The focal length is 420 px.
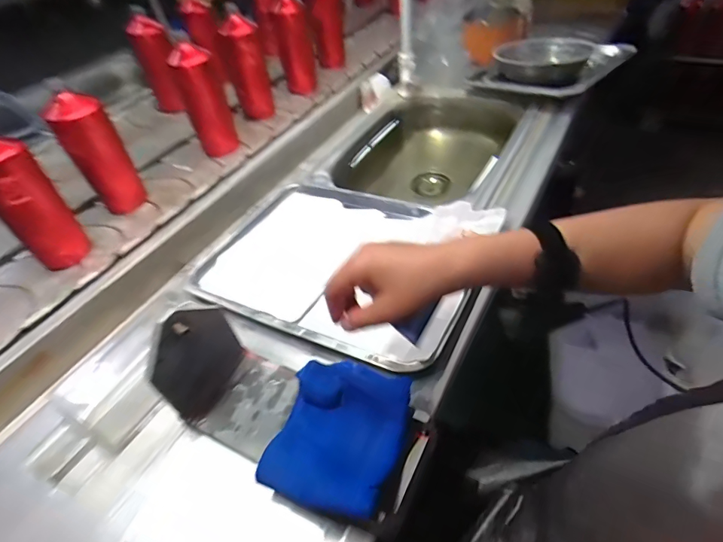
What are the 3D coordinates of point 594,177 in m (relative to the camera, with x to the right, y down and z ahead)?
(0.865, -0.348, 1.576)

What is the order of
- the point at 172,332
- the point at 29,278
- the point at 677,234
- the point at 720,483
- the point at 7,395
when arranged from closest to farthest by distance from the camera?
the point at 720,483, the point at 677,234, the point at 172,332, the point at 7,395, the point at 29,278

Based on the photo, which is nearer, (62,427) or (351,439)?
(351,439)

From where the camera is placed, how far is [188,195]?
734 mm

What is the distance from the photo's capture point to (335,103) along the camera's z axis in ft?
3.005

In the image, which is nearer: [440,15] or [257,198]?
[257,198]

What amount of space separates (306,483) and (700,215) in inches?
15.48

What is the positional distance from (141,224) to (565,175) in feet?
4.685

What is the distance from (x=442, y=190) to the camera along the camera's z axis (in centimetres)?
84.4

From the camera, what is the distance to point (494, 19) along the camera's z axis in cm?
107.2

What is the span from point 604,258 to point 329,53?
928mm

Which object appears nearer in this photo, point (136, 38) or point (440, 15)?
point (136, 38)

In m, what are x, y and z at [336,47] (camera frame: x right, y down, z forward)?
(-0.063, -0.554, 1.053)

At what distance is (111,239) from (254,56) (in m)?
0.437

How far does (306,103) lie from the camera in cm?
94.7

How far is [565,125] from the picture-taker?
0.849 m

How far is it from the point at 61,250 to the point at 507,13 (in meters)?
1.069

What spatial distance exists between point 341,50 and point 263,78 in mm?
290

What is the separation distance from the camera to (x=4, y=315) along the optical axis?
58.2 cm

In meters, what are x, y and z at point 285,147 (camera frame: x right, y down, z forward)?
(-0.149, -0.243, 0.838)

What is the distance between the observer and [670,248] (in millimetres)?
351

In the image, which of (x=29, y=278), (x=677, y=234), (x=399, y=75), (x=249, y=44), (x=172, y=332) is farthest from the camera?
(x=399, y=75)

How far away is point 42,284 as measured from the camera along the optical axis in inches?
24.21
